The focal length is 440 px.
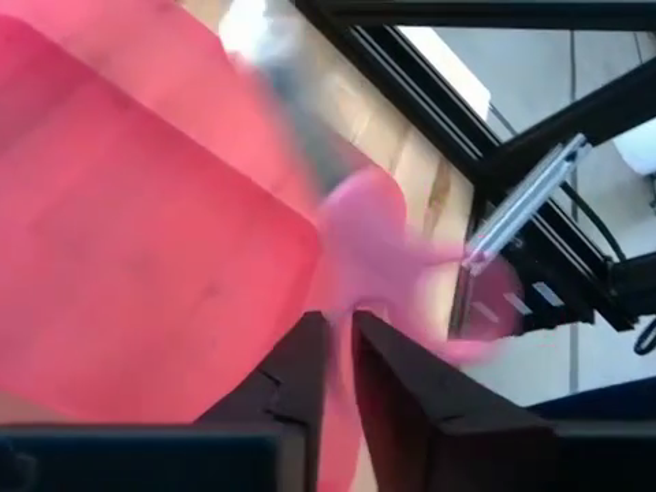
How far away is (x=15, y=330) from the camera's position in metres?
0.176

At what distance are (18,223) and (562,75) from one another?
13.713ft

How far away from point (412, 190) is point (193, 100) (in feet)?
0.688

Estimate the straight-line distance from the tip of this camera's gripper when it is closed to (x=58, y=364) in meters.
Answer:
0.143

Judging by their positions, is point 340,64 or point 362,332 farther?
point 340,64

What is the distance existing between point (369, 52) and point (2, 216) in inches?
12.83

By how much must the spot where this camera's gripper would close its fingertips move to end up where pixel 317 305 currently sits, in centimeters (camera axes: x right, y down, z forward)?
(-1.0, 1.9, 17.8)

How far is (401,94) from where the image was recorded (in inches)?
16.68

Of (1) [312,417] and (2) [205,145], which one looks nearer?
(1) [312,417]

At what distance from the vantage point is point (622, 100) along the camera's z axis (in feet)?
1.229

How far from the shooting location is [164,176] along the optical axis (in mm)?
250

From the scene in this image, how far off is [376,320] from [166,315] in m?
0.154

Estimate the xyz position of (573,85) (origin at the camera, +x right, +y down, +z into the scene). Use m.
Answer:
(1.951, -1.281, 3.649)

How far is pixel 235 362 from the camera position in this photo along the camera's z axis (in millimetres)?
236

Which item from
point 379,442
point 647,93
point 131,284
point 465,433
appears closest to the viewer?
point 465,433

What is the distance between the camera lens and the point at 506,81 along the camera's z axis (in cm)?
288.8

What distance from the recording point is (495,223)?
42.4 cm

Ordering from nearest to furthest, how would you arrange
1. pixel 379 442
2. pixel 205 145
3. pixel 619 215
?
pixel 379 442, pixel 205 145, pixel 619 215

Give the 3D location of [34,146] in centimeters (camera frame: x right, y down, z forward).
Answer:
(-14.5, -4.9, 20.9)

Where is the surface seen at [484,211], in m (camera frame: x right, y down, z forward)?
(0.157, -0.035, 0.458)

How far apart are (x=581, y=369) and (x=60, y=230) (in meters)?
2.565

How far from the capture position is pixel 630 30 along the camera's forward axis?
33.6 cm

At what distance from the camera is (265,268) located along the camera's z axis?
27.3cm

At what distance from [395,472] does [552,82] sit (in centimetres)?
395.6

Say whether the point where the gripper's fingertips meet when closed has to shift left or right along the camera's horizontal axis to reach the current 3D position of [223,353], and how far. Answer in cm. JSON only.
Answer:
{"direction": "left", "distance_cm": 5.9}

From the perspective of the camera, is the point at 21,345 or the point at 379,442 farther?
the point at 21,345

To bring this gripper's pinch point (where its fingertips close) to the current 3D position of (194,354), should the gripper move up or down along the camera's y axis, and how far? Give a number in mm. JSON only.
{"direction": "down", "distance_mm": 36}
